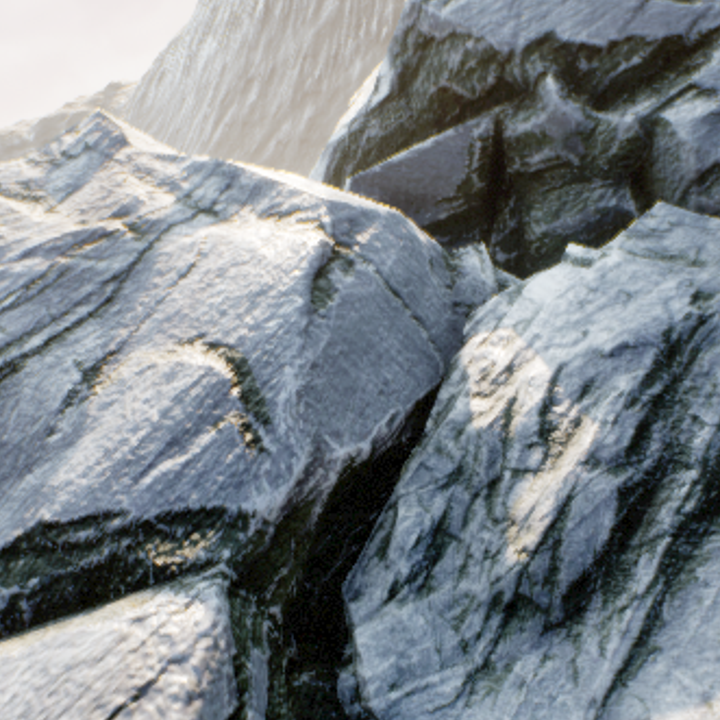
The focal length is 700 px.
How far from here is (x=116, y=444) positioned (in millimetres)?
6699

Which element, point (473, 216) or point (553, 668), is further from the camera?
point (473, 216)

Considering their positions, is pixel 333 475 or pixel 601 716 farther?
pixel 333 475

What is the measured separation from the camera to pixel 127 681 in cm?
434

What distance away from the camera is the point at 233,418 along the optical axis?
20.6 ft

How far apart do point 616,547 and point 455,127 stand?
28.8ft

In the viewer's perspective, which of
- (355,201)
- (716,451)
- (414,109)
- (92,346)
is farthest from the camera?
(414,109)

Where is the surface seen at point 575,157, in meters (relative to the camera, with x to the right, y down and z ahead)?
(3.40, -3.09, 11.30)

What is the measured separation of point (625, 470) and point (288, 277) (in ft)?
13.3

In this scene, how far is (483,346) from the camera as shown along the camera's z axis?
781 cm

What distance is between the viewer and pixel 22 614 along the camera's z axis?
594cm

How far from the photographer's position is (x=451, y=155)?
12.3 m

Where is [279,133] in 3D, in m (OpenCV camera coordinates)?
(-8.54, -23.93, 80.37)

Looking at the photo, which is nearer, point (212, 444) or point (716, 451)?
point (716, 451)

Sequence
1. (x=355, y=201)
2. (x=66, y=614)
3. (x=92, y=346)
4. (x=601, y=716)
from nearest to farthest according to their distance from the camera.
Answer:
1. (x=601, y=716)
2. (x=66, y=614)
3. (x=92, y=346)
4. (x=355, y=201)

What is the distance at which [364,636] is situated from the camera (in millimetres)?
6065

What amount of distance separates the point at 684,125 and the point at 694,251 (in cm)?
299

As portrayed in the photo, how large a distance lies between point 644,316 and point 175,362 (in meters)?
4.69

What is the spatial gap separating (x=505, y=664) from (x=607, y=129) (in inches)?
326

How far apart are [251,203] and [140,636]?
20.2 feet

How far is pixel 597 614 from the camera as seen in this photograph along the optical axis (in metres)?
5.01

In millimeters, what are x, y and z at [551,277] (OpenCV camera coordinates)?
(2180, -890, 7990)

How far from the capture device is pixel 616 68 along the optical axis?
10.9 m
